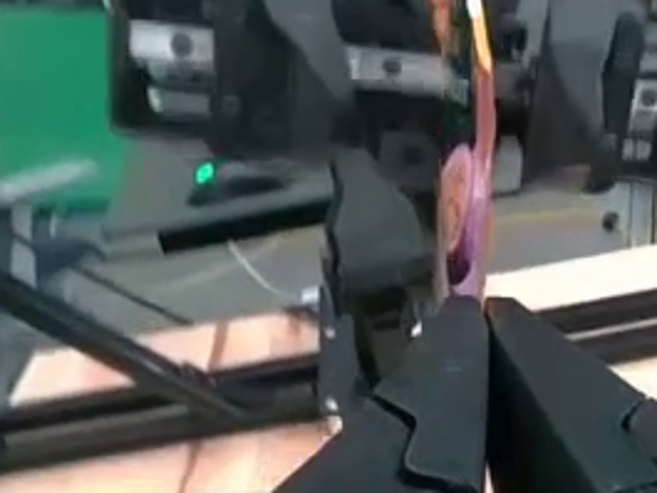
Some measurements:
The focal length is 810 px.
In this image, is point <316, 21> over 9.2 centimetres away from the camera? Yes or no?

yes

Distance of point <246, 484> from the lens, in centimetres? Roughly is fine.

62 centimetres

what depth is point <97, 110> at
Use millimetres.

3420 millimetres

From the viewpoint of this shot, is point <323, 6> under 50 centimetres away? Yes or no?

yes

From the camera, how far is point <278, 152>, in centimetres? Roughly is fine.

22 centimetres

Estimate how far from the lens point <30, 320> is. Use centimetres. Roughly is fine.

63 centimetres

